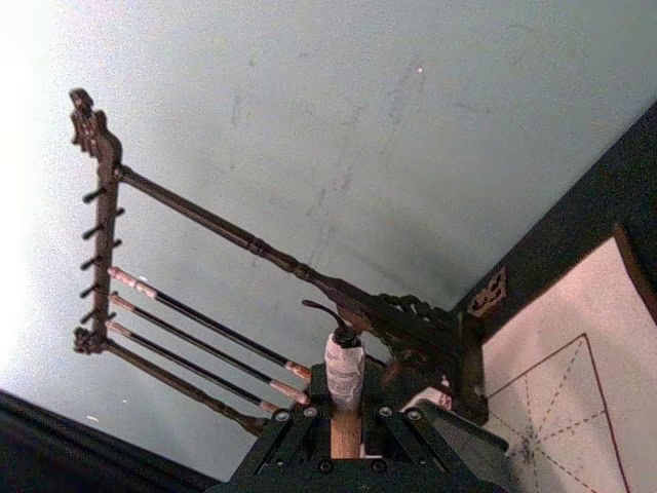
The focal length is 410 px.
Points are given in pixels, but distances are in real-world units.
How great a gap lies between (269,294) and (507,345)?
0.990 feet

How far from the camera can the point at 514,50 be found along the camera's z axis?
0.942ft

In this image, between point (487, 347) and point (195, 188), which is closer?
point (487, 347)

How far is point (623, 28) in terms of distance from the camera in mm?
264

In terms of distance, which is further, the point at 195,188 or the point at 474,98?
the point at 195,188

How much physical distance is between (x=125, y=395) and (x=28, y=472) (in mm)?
329

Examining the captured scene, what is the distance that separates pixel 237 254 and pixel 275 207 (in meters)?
0.095

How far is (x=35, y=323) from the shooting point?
28.92 inches

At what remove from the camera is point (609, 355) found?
0.682 ft

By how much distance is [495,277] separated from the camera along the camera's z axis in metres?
0.369

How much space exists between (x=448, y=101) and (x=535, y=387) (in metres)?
0.218

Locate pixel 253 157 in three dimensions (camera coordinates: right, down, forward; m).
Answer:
(-0.072, -0.088, 0.400)

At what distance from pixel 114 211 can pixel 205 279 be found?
8.01 inches

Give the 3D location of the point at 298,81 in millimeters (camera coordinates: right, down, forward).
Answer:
(-24, -141, 343)

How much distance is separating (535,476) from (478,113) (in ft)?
0.826

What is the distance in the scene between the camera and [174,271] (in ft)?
1.775

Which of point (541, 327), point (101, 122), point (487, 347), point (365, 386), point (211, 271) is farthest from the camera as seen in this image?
point (211, 271)

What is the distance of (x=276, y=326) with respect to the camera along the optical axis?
0.553m

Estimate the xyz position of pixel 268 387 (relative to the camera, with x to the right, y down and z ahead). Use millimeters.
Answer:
(-92, 226, 648)

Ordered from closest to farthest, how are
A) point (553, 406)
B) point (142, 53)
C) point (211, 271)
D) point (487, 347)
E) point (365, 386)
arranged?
point (365, 386)
point (553, 406)
point (487, 347)
point (142, 53)
point (211, 271)

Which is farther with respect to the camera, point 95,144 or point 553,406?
point 95,144

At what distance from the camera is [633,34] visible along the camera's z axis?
26.4 cm

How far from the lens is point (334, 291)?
0.314 meters
